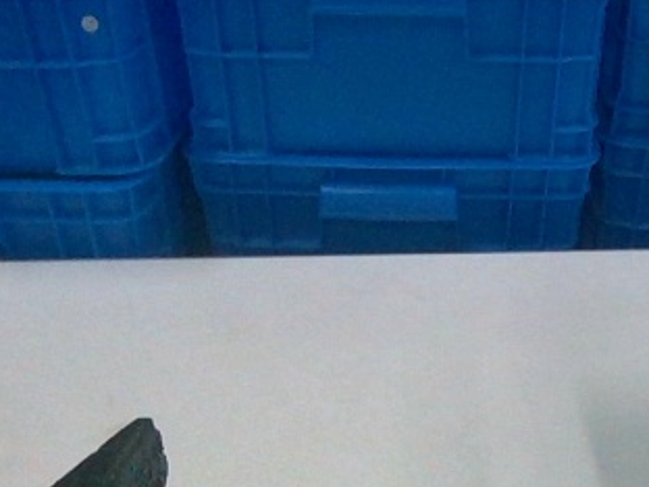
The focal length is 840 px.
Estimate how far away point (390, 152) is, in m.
0.629
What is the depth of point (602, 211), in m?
0.704
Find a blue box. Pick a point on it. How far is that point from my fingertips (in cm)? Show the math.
Where the fingertips would meet: pixel (516, 432), depth: about 10.0 cm
Blue box: pixel (267, 204), depth: about 64.8 cm
Forward = object depth - fingertip depth = 64.8 - 10.0 = 54.8 cm
Right of the fingertips: about -14.4 cm
Down from the fingertips: about -5.1 cm
Distance = sqrt(forward^2 + right^2 + down^2) = sqrt(54.8^2 + (-14.4)^2 + (-5.1)^2) = 56.9 cm
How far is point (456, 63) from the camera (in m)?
0.591
